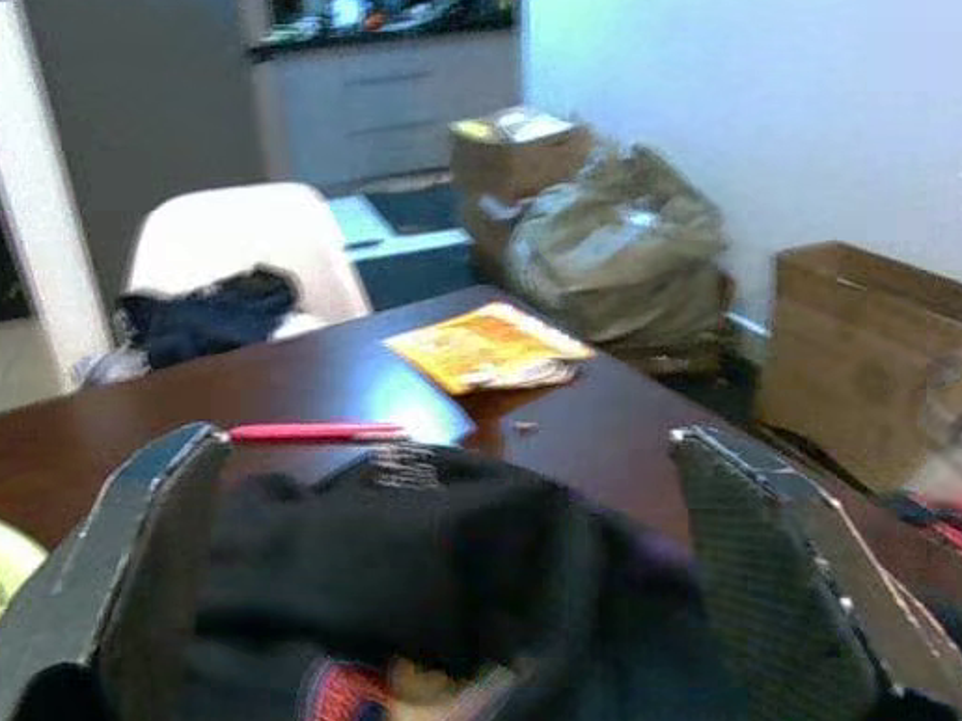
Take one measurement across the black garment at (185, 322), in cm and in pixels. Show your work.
Actual size ≈ 21.4 cm
Edge pixels: (125, 335), (296, 299)
Apparent size = √((296 − 125)² + (335 − 299)²) = 175 px
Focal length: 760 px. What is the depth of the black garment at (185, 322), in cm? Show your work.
Distance from the camera = focal length × actual size / apparent size = 760 × 21.4 / 175 = 92.9 cm
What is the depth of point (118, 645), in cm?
7.0
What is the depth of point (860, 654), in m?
0.069
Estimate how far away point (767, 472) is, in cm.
9.0
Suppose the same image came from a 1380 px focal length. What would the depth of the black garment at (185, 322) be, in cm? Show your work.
Distance from the camera = focal length × actual size / apparent size = 1380 × 21.4 / 175 = 168.8 cm
